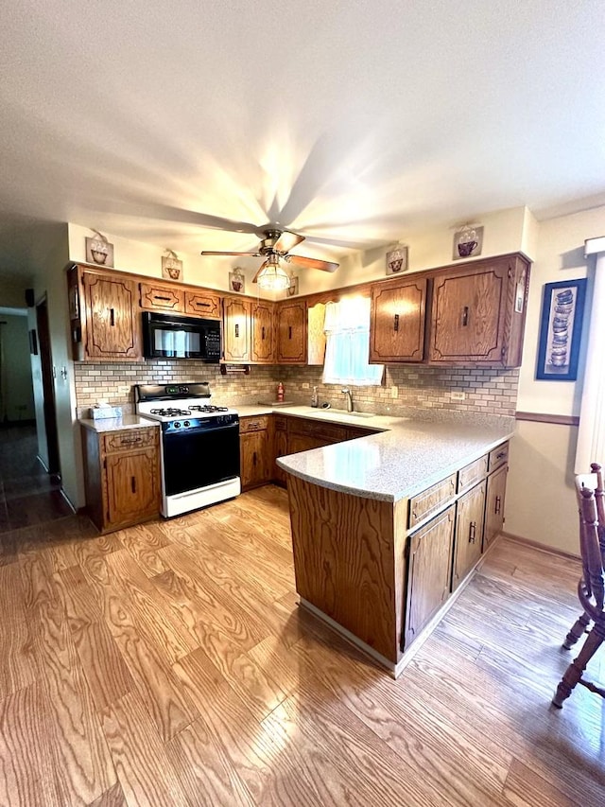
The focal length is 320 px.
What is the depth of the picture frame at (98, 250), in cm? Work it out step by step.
Edge pixels: (100, 238), (100, 266)
Real span ≈ 24.1 cm
Span in pixels = 266 − 238 = 28 px
Depth = focal length × real span / span in pixels = 320 × 24.1 / 28 = 275.4 cm
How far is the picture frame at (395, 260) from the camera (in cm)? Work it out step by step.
Edge pixels: (397, 245), (397, 274)
Real span ≈ 26.6 cm
Span in pixels = 274 − 245 = 29 px
Depth = focal length × real span / span in pixels = 320 × 26.6 / 29 = 293.5 cm
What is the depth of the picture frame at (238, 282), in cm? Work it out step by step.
Edge pixels: (237, 268), (237, 292)
Real span ≈ 29.2 cm
Span in pixels = 292 − 268 = 24 px
Depth = focal length × real span / span in pixels = 320 × 29.2 / 24 = 389.3 cm
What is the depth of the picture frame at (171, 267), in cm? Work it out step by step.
Edge pixels: (171, 256), (171, 280)
Real span ≈ 24.1 cm
Span in pixels = 280 − 256 = 24 px
Depth = focal length × real span / span in pixels = 320 × 24.1 / 24 = 321.3 cm
